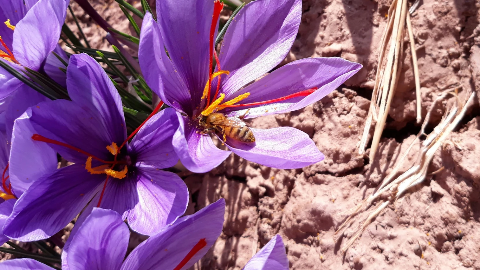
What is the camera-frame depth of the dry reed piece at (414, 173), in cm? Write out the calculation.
Opposite edges: (476, 96), (339, 250)
True size parallel to the image plane ≈ 6.0 cm
Apparent size = √((476 − 339)² + (250 − 96)²) = 206 px
Focal length ≈ 620 px
Depth = focal length × true size ÷ apparent size = 620 × 6.0 ÷ 206 = 18.1 cm
